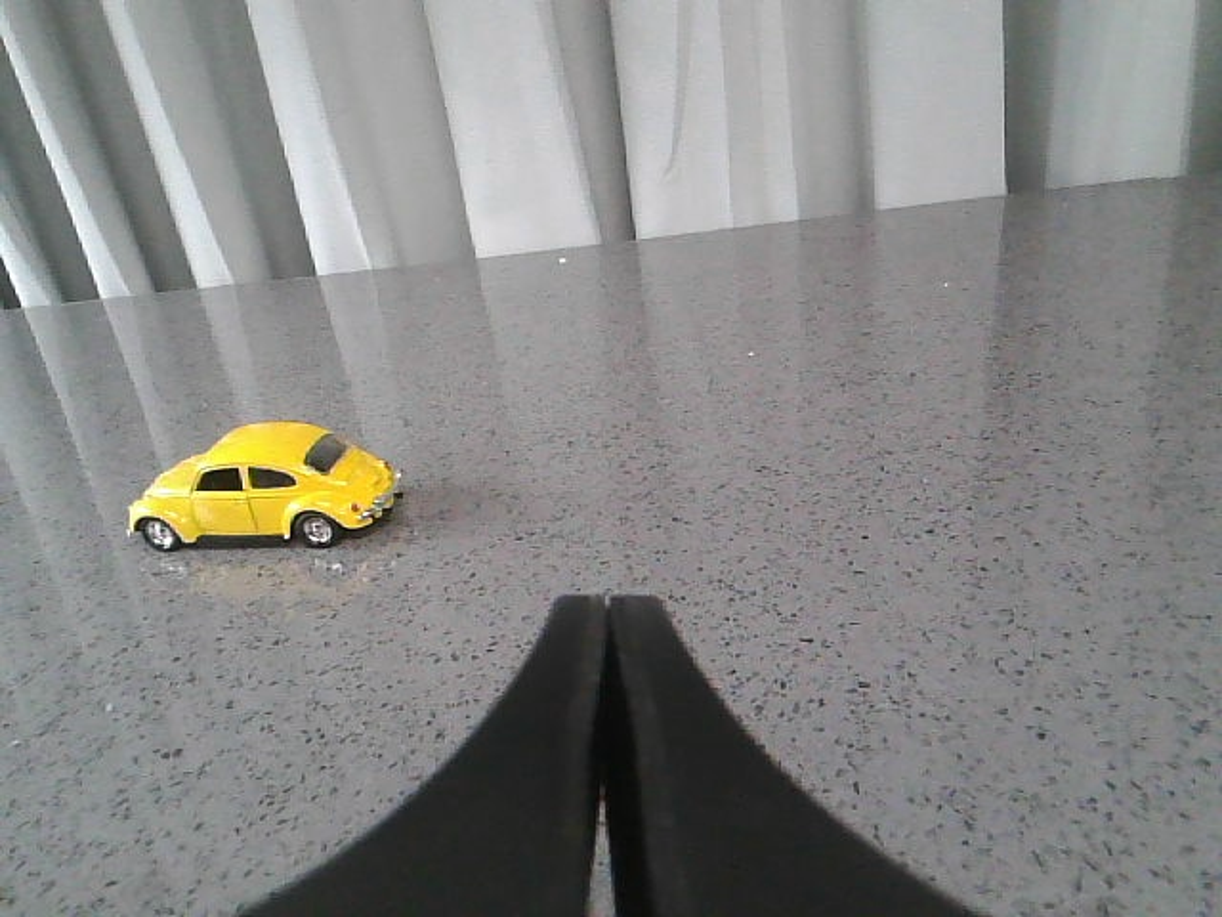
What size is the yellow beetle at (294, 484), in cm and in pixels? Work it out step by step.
Real size ≈ 9.8 cm
Edges: (150, 488), (398, 482)
Size in pixels = √((398 - 150)² + (488 - 482)²) = 248 px
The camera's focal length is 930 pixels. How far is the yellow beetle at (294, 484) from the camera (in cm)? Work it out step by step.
Depth = focal length × real size / size in pixels = 930 × 9.8 / 248 = 36.8 cm
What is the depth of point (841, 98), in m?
0.66
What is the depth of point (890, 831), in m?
0.21
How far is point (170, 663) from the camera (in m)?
0.31
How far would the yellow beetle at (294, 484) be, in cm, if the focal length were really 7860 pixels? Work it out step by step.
Depth = focal length × real size / size in pixels = 7860 × 9.8 / 248 = 310.6 cm
